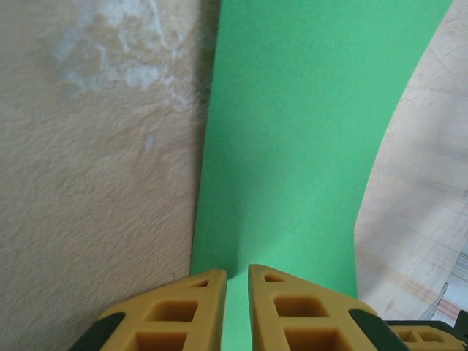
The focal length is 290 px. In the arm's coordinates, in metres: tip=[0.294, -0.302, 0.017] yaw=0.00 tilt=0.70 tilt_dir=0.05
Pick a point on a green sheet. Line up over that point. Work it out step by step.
Green sheet: at (312, 74)
Going straight down, the gripper lands at: (231, 275)
Error right in the picture ≈ 0.030 m
Error up in the picture ≈ 0.062 m
Picture right, in the arm's axes = (cos(yaw), sin(yaw)) = (cos(0.00), sin(0.00)) = (1.000, 0.000)
Picture up, in the arm's axes = (-sin(yaw), cos(yaw)) = (0.000, 1.000)
Move = error right × picture right + error up × picture up = 0.030 × (1.000, 0.000) + 0.062 × (0.000, 1.000) = (0.030, 0.062) m
New position = tip + move = (0.294, -0.302) + (0.030, 0.062) = (0.324, -0.240) m
Length of the move = √(0.030² + 0.062²) = 0.069 m
Lined up before moving (within 0.02 m)? 0.069 ≥ 0.02, so no
